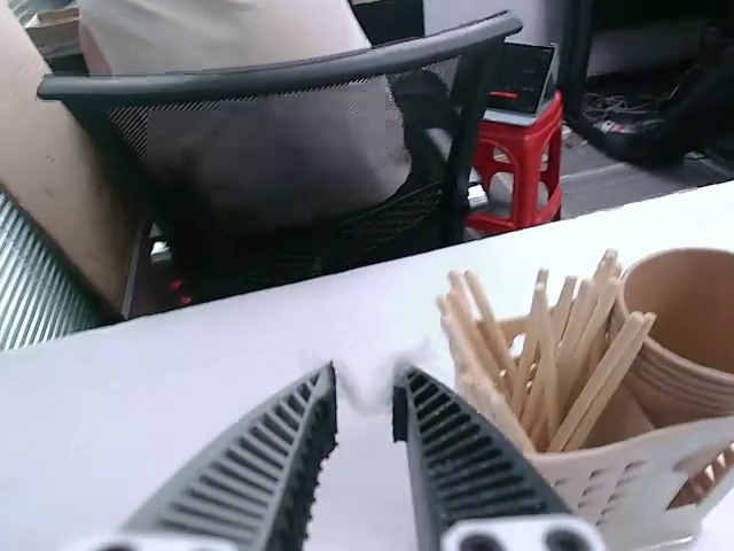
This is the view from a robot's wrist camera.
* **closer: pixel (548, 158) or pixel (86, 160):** pixel (86, 160)
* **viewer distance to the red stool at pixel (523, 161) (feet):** 4.7
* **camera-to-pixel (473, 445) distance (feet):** 0.3
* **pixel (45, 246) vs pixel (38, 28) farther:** pixel (38, 28)
